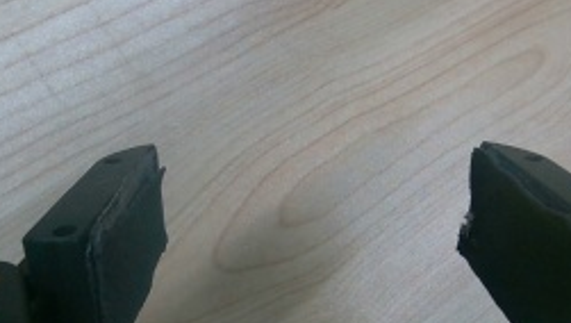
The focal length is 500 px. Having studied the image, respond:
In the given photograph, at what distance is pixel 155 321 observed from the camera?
0.415 ft

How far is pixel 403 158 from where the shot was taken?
148mm

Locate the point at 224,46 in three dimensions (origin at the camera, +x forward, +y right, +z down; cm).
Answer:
(14.6, -1.8, -3.3)

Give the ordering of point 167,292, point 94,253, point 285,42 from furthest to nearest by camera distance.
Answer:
point 285,42 → point 167,292 → point 94,253

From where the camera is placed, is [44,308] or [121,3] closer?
[44,308]

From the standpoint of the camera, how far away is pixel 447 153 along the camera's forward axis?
0.151 meters

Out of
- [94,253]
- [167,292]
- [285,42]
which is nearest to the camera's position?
[94,253]

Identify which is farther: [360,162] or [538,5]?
[538,5]

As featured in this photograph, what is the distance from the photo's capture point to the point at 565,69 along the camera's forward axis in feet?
0.543

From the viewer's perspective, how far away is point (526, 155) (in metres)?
0.096

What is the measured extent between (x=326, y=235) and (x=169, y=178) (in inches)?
1.83

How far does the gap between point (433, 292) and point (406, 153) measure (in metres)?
0.042

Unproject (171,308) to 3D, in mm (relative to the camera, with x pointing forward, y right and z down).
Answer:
(128, -30, 39)

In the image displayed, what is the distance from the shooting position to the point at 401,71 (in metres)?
0.154

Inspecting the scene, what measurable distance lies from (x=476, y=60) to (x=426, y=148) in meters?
0.035

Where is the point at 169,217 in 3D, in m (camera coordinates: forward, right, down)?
(0.133, -0.031, 0.015)

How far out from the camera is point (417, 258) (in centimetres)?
14.3

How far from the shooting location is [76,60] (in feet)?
0.451

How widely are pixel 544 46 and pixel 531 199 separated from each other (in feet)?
0.338

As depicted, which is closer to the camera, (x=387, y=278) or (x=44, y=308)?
(x=44, y=308)

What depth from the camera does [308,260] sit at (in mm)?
137

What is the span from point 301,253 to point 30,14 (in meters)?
0.100
